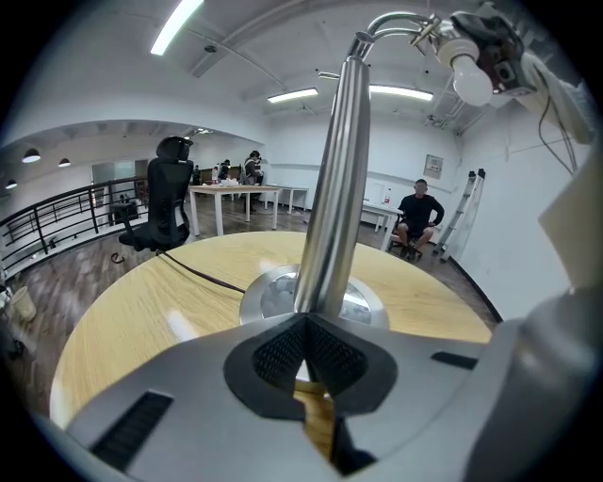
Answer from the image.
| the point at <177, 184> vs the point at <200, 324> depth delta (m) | 0.71 |
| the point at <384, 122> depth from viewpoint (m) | 2.70 |
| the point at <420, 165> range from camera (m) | 2.71 |
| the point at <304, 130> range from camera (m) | 3.68 |
